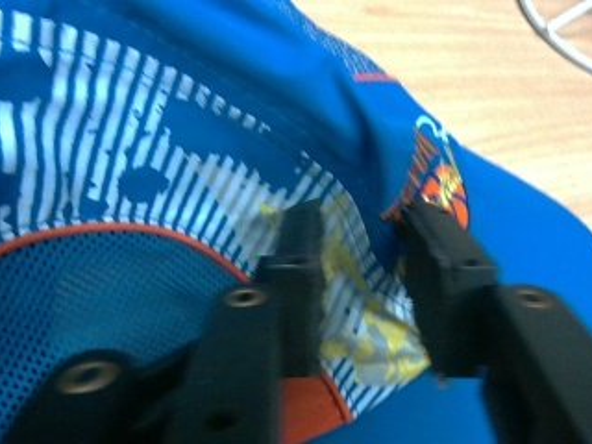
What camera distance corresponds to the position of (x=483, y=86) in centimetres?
22.4

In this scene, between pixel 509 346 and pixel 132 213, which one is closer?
pixel 509 346

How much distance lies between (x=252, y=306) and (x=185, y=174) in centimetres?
6.2

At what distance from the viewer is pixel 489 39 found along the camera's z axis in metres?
0.243

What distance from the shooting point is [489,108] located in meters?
0.217

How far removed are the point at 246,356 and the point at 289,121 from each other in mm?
91

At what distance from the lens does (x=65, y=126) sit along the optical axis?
0.338 feet

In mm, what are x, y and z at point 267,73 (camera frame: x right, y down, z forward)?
(-9, -47, 129)

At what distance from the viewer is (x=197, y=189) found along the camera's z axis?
121 millimetres

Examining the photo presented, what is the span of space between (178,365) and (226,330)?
0.033 ft

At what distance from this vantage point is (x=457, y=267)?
0.239ft

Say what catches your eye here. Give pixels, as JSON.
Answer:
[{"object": "yellow paper tag", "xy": [356, 324]}]

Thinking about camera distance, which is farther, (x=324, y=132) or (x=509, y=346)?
(x=324, y=132)

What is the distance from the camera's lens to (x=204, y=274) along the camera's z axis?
12.2cm

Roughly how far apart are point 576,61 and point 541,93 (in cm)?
4.5

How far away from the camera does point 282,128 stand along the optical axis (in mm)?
126

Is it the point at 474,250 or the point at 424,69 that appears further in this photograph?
the point at 424,69

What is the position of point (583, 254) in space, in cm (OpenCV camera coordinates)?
(13.9, 1.6, 18.3)
